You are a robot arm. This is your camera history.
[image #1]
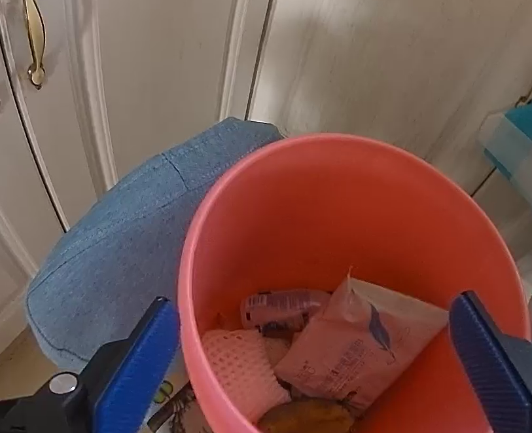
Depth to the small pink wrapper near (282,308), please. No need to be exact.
39 cm.
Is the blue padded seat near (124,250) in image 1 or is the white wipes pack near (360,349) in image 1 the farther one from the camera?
The white wipes pack.
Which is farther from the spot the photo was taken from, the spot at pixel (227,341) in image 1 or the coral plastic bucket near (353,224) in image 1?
The spot at pixel (227,341) in image 1.
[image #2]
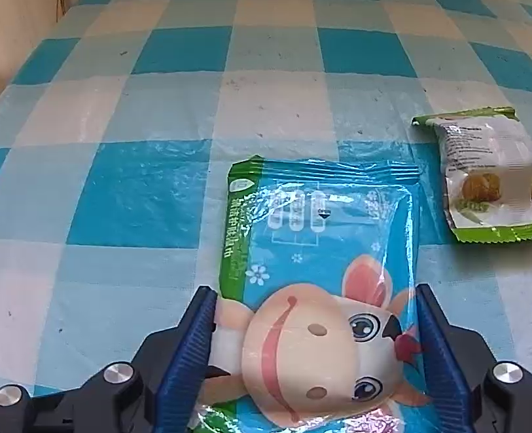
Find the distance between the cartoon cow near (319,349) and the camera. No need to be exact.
10 cm.
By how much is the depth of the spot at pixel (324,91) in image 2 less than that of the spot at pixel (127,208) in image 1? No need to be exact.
4 cm.
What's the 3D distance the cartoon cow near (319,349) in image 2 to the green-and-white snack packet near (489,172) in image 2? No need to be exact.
10 cm.
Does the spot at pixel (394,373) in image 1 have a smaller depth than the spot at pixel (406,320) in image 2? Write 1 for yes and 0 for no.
0
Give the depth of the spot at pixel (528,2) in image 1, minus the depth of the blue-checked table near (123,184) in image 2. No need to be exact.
18 cm.
